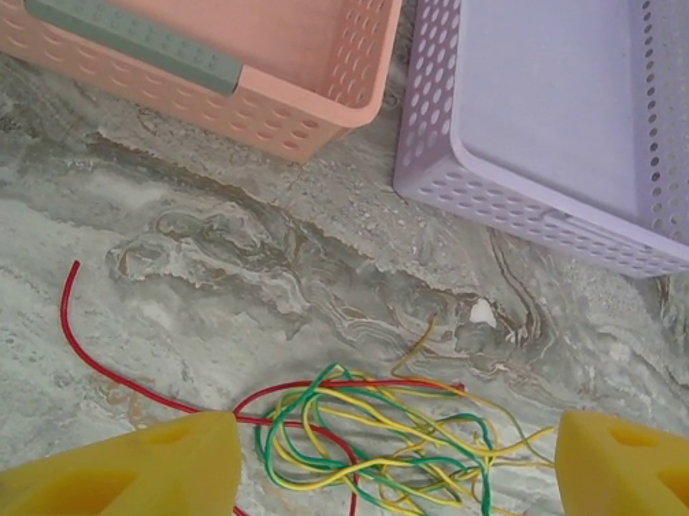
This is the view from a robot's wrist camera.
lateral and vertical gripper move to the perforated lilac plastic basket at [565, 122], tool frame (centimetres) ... right 14.0 / down 3.3
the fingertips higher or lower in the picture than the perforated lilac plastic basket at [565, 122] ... lower
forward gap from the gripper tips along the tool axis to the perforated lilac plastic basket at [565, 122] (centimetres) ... 37.9
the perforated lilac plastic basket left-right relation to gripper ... right
